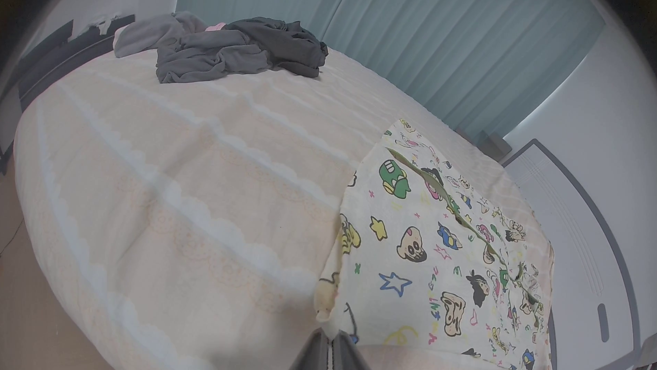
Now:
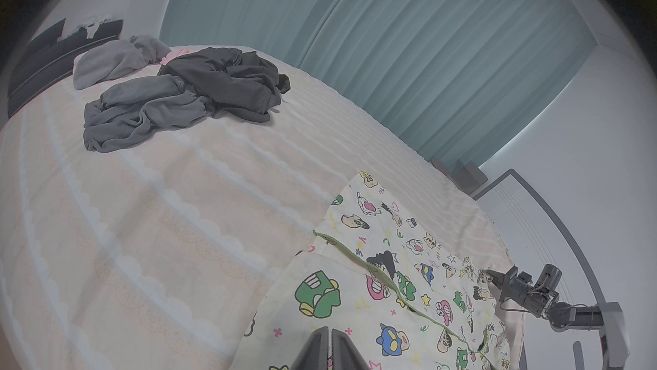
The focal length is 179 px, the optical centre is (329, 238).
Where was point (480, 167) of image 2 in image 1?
[504, 138]
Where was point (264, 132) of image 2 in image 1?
[317, 83]
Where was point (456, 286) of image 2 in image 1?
[491, 221]
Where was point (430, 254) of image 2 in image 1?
[466, 191]
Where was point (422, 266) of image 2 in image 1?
[461, 195]
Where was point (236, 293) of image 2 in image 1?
[330, 168]
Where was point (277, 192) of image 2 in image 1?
[342, 119]
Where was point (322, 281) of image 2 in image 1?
[395, 168]
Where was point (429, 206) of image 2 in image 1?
[459, 161]
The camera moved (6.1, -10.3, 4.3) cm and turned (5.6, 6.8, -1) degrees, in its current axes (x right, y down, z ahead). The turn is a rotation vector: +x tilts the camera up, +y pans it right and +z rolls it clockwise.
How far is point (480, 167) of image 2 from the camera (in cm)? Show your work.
Same point in image 1: (504, 138)
Lens distortion: too large to triangulate
Estimated depth: about 121.6 cm
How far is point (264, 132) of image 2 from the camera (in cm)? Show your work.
Same point in image 1: (317, 83)
Lens distortion: too large to triangulate
Estimated depth: about 29.1 cm
